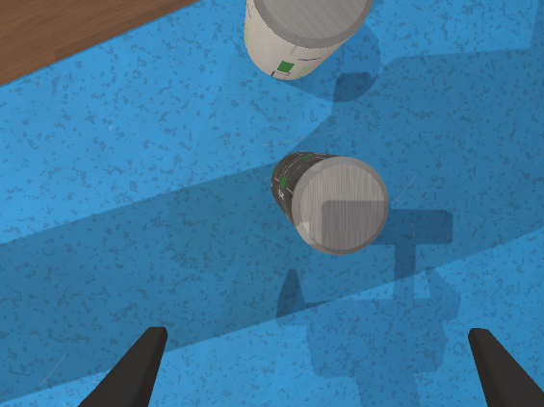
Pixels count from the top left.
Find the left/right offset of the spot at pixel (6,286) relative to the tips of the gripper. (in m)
Left by 0.235 m.
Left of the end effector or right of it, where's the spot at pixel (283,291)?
Left.
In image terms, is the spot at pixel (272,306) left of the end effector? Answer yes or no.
Yes.
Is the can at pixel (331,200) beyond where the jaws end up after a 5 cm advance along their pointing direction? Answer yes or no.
Yes.
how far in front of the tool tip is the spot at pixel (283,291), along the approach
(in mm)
Approximately 154 mm.
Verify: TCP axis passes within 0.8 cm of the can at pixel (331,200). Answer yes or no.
No.
